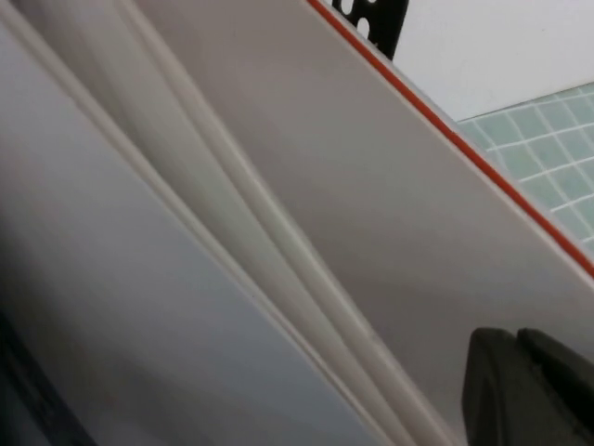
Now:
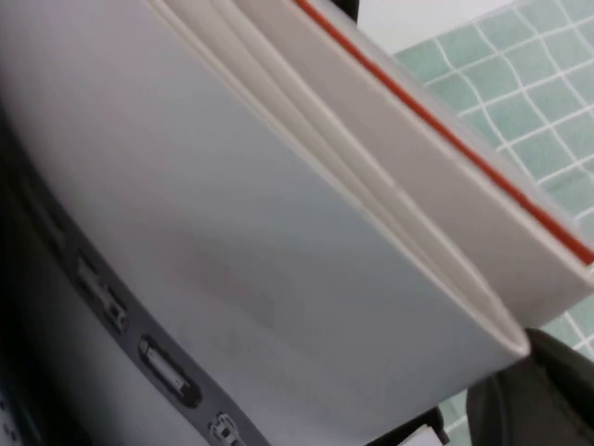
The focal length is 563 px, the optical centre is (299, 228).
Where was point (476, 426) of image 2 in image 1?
on the gripper
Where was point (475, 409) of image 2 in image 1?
on the gripper
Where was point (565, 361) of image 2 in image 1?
on the gripper
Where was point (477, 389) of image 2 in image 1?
on the gripper
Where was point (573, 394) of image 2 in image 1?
on the gripper
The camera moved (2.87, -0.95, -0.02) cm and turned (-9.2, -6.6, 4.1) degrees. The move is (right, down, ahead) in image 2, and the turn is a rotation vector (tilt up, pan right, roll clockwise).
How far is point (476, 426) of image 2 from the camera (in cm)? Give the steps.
Same point in image 1: it moves with the camera, so can't triangulate
Estimated depth ≈ 11.0 cm
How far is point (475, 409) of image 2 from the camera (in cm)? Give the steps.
Same point in image 1: it moves with the camera, so can't triangulate
Estimated depth ≈ 11.2 cm
